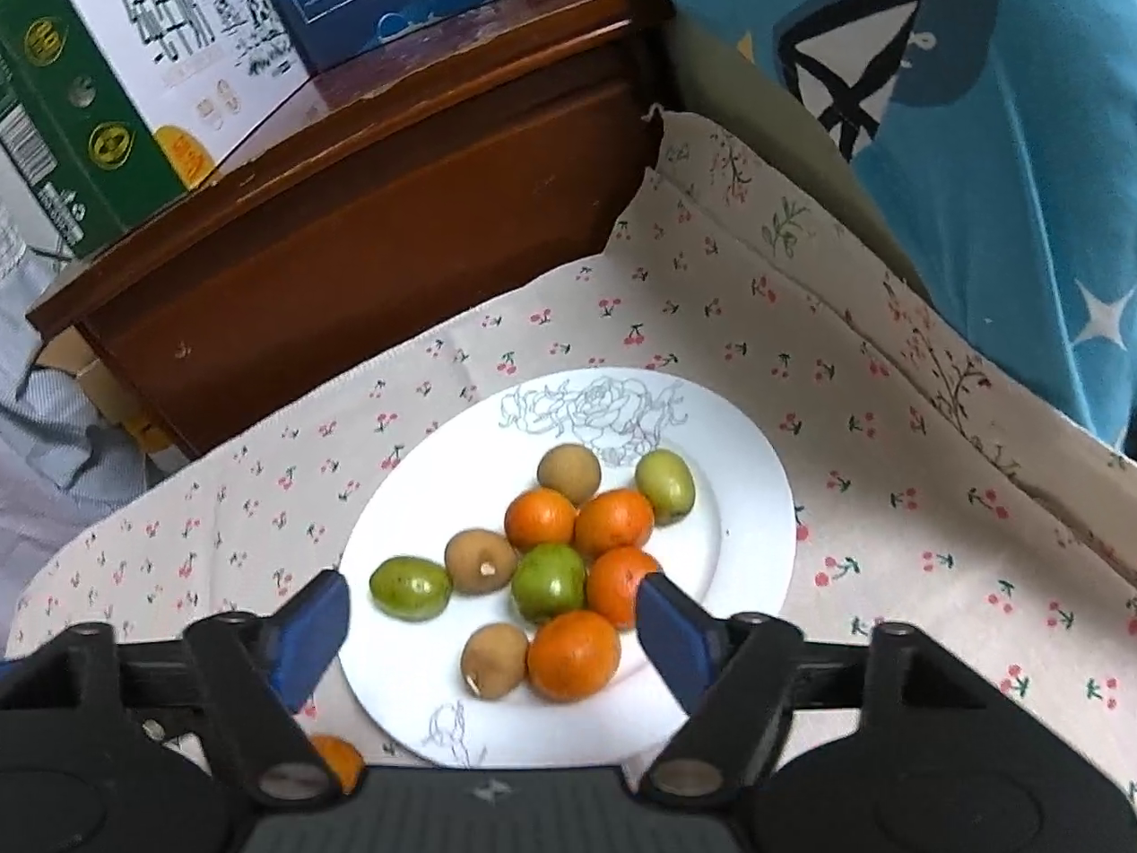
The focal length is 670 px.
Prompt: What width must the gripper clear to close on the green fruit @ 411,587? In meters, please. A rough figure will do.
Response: 0.04 m.

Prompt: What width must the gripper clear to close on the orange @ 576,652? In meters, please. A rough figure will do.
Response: 0.03 m.

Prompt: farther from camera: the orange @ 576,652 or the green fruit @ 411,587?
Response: The green fruit.

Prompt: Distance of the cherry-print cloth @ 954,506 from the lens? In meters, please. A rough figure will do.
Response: 0.21 m.

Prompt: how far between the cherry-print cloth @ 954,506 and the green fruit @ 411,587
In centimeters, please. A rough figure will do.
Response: 22 cm.

